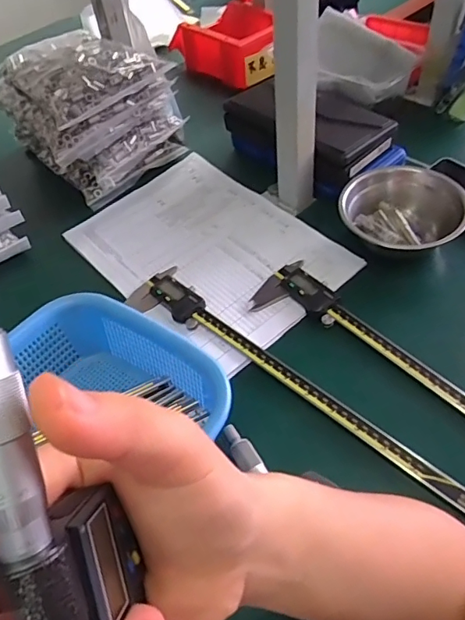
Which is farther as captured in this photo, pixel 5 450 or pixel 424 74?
pixel 424 74

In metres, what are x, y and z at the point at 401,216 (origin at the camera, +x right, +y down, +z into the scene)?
(0.184, -0.102, 0.545)

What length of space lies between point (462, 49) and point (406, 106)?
0.127 metres

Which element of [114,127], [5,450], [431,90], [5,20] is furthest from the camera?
[5,20]

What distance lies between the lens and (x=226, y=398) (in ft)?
1.233

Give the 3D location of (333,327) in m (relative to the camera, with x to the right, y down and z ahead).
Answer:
(0.098, 0.016, 0.489)

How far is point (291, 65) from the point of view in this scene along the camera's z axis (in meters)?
0.459

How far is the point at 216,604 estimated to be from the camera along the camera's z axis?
0.588ft

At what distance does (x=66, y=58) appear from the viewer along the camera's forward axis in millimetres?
586

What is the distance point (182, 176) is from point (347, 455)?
1.343 feet

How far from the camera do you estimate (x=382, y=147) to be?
1.863 feet

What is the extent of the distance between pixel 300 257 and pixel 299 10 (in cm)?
23.5

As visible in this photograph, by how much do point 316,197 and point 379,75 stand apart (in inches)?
9.76

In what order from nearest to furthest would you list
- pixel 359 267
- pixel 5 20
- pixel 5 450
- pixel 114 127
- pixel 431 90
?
pixel 5 450
pixel 359 267
pixel 114 127
pixel 431 90
pixel 5 20

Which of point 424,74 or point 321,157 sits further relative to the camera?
point 424,74

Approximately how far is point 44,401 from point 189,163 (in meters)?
0.586

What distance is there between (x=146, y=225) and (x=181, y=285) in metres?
0.127

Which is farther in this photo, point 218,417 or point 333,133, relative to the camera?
point 333,133

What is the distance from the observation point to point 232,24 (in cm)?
82.0

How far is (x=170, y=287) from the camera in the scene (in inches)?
20.63

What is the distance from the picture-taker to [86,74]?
0.567 metres

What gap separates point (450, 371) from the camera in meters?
0.520

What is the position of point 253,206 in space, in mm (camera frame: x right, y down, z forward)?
(26, -125, 602)
